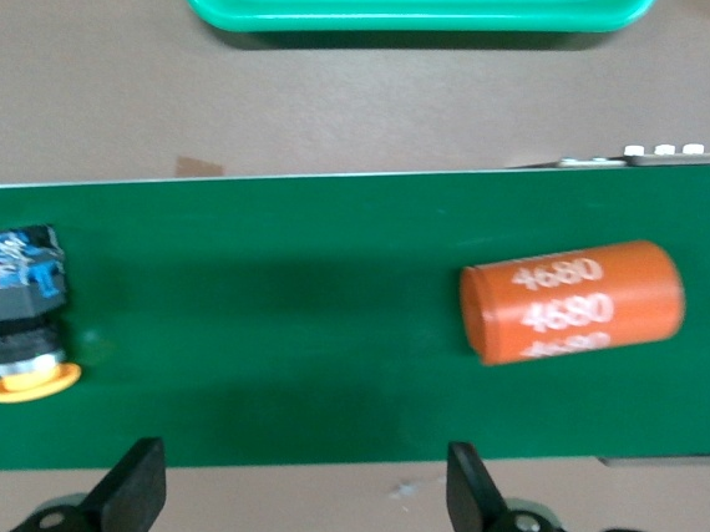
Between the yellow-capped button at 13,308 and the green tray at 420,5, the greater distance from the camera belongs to the green tray.
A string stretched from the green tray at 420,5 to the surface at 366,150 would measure 3 in.
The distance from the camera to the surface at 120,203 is 9 in.
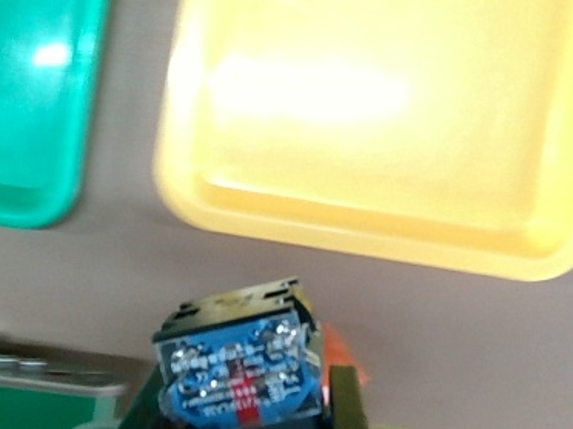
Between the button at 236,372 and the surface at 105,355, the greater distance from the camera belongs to the surface at 105,355.
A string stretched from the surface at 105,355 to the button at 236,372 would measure 11 in.
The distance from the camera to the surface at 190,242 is 15 in.
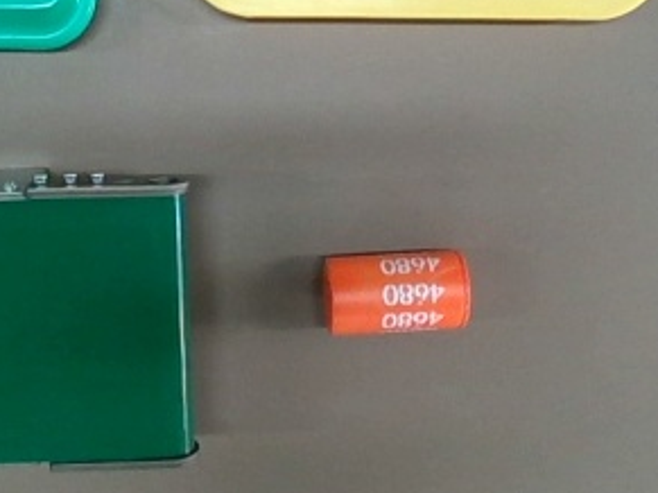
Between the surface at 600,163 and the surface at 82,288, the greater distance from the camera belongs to the surface at 600,163.
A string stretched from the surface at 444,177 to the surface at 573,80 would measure 4 in.
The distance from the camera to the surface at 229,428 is 22 in.
